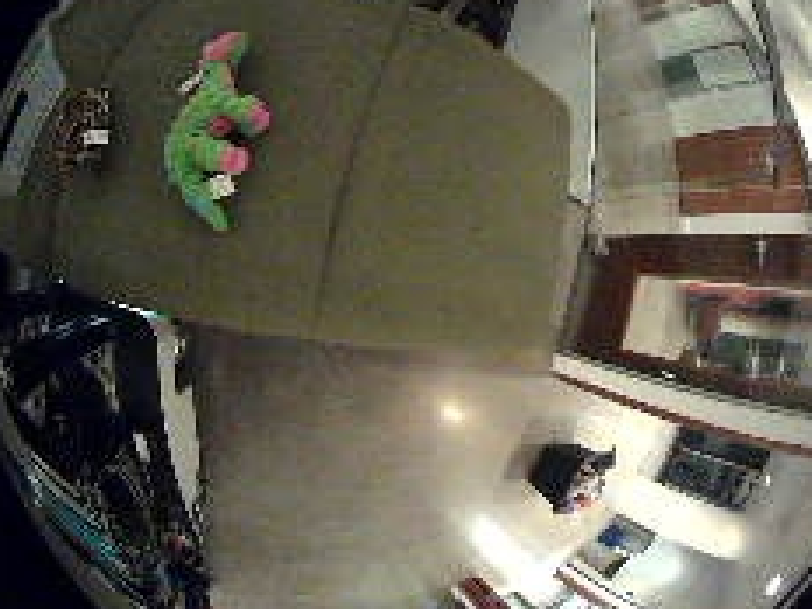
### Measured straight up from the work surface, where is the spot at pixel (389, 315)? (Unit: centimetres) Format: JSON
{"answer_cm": 0.0}

